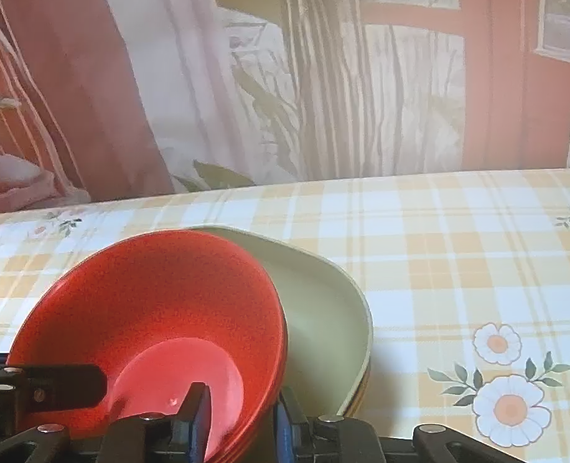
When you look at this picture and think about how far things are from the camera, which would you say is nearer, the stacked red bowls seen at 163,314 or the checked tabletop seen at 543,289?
the stacked red bowls
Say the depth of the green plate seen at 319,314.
19.9 cm
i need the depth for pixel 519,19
30.9 cm
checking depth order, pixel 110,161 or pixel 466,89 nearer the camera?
pixel 466,89
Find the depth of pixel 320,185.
37.3 cm
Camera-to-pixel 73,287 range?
18.8 cm
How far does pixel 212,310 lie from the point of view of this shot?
18.5 cm
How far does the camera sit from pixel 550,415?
18.5 cm
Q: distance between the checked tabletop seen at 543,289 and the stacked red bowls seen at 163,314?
21.3 cm
